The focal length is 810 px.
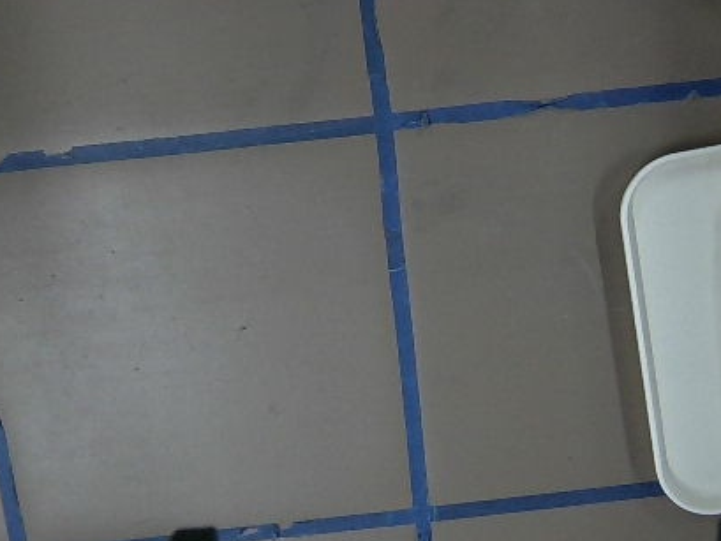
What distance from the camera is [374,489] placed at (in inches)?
19.86

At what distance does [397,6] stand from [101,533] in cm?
36.1

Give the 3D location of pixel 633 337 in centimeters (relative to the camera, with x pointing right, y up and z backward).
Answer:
(16.4, -4.0, -48.2)

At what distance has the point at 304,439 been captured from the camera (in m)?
0.499

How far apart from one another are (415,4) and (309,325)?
193 millimetres

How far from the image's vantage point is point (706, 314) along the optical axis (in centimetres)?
47.7

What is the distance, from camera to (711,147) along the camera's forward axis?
0.449 metres

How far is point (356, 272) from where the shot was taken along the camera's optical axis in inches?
18.78

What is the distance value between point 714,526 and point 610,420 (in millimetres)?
99

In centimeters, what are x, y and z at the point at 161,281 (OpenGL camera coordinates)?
(-11.5, -0.6, -47.9)

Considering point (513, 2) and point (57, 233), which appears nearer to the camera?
point (513, 2)

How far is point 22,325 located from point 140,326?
6.7cm

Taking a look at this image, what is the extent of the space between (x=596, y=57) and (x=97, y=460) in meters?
0.377

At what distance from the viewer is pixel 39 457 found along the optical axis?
1.651ft

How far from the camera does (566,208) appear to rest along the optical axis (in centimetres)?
46.7

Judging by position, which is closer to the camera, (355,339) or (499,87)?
(499,87)

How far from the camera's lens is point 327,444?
1.637 ft

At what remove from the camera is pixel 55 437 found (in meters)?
0.501

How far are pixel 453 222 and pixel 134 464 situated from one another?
0.788ft

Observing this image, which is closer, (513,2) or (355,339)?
(513,2)

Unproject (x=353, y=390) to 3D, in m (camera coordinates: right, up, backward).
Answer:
(-0.004, -0.072, -0.492)
